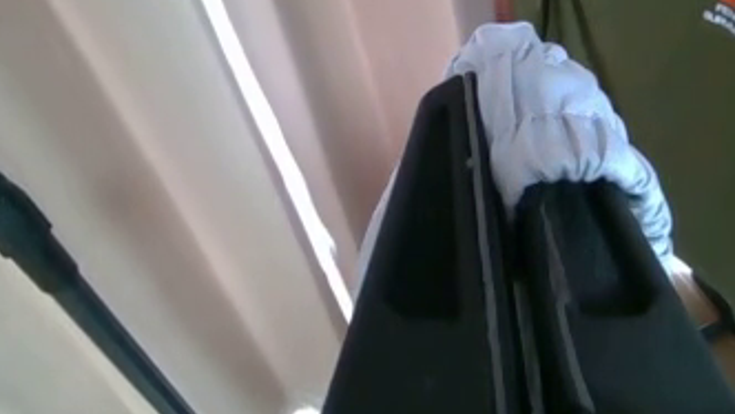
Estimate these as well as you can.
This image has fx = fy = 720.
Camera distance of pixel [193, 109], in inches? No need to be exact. 26 in.
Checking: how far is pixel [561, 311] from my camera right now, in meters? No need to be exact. 0.08 m.
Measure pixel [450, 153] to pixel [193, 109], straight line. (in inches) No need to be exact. 22 in.
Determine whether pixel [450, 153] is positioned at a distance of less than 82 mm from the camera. No.
